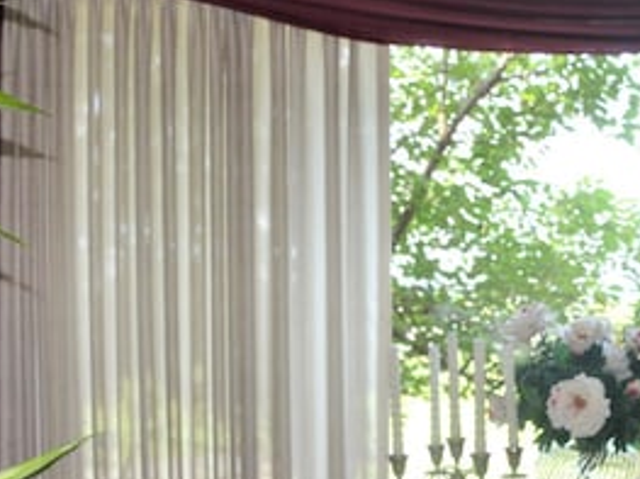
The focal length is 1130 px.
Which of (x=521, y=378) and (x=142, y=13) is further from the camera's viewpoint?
(x=142, y=13)

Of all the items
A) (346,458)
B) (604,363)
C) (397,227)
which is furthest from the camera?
(397,227)

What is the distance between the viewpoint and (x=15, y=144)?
10.3ft

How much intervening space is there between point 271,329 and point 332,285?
0.69 ft

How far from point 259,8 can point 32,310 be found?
102 cm

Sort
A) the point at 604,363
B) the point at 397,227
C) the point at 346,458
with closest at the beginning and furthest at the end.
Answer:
the point at 604,363 < the point at 346,458 < the point at 397,227

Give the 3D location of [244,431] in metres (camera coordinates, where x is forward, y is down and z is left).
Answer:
(3.14, 0.53, 0.21)

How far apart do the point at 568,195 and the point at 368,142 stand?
4.06 feet

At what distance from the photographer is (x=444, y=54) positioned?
4100 millimetres

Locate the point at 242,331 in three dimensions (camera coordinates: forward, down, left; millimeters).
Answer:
(3150, 257, 213)

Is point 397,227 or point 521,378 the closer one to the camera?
point 521,378

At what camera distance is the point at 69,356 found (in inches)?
124

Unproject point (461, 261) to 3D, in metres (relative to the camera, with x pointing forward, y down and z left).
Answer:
(4.22, 0.08, -0.53)

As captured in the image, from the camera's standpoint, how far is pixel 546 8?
3.14 meters

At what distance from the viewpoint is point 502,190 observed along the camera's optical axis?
4.20m

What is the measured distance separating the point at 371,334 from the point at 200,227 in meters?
0.56

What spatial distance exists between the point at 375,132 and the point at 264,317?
611mm

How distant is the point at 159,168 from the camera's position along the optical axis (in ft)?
10.4

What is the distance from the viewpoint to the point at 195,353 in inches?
124

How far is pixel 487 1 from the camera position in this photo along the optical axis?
10.3 ft

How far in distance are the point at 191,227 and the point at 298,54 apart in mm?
566

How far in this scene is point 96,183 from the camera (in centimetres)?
318

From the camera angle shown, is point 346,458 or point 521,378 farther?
point 346,458
